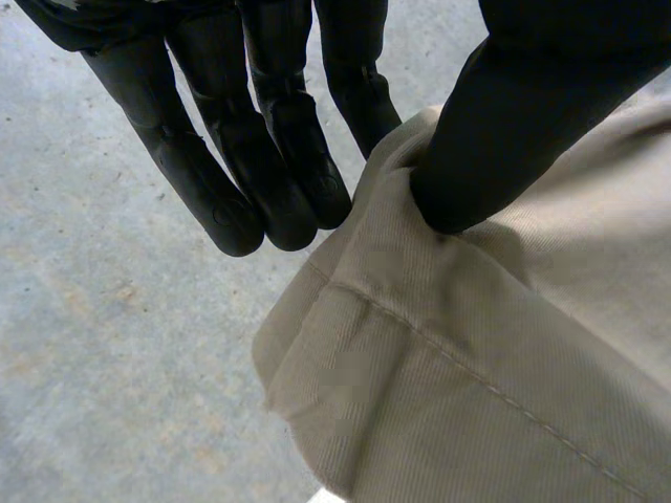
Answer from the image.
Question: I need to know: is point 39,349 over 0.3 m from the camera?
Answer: Yes

